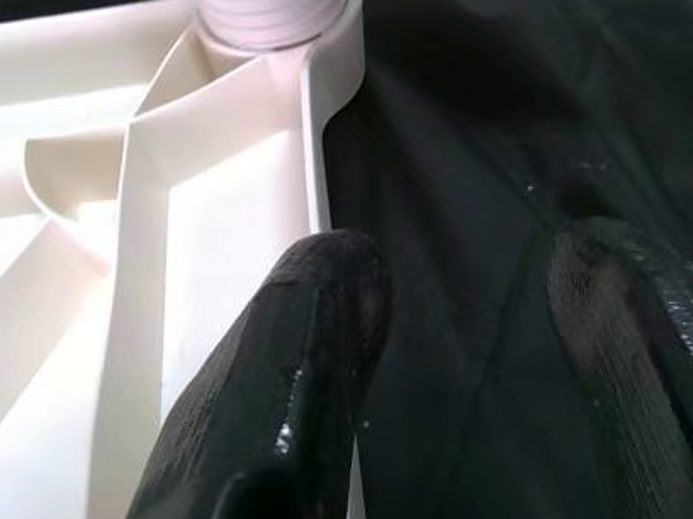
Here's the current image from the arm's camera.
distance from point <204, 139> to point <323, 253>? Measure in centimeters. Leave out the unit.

14.5

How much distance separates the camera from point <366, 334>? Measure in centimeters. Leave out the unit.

8.5

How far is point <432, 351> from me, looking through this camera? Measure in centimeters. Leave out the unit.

21.2

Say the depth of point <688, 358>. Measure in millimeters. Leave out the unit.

63

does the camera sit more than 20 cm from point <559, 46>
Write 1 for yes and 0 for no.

1

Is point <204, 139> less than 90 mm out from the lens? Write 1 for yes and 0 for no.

0

